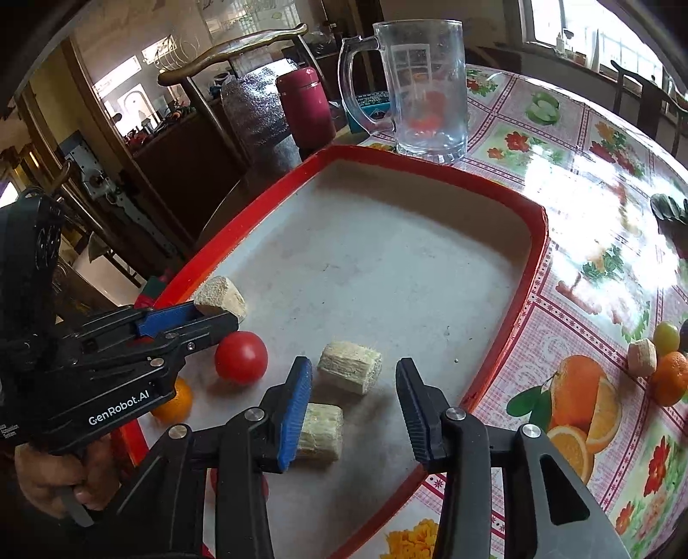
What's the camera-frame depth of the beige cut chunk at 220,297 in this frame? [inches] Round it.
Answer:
It's roughly 6 inches from the lens.
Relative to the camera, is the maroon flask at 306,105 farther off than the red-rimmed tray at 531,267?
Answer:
yes
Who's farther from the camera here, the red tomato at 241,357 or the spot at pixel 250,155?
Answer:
The spot at pixel 250,155 is farther.
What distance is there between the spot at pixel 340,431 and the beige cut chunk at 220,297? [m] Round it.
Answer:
Roughly 0.11 metres.
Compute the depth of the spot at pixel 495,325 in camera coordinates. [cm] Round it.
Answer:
About 14 centimetres from the camera.
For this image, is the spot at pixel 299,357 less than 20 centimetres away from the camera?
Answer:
yes
